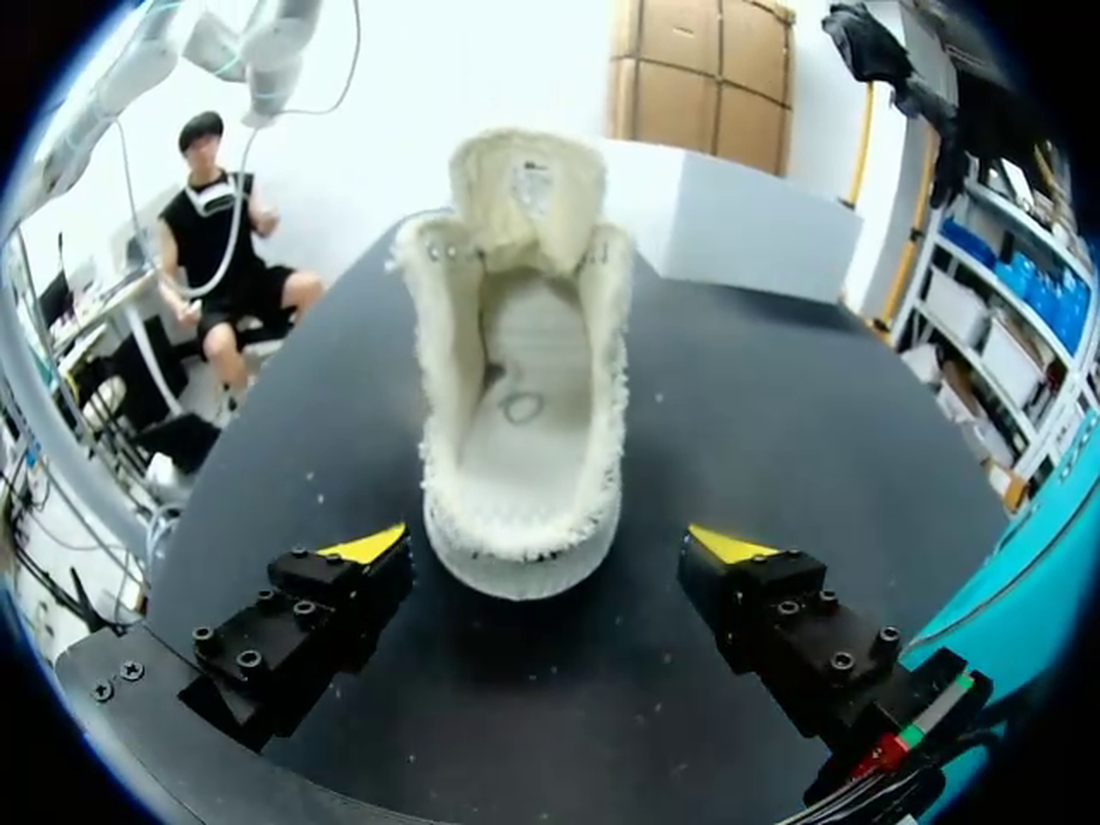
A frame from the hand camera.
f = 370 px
[INFO] camera range to the shoe at column 518, row 380: 19.7 cm
[INFO] the shoe at column 518, row 380 est. width: 7.4 cm
